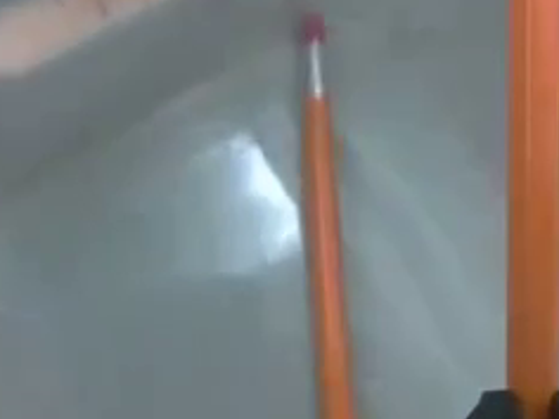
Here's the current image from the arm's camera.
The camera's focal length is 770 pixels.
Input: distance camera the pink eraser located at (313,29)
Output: 213 mm
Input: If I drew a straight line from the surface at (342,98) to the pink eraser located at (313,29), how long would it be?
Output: 20 mm
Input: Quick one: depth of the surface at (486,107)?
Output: 212 mm
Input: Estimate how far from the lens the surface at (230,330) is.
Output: 197 mm
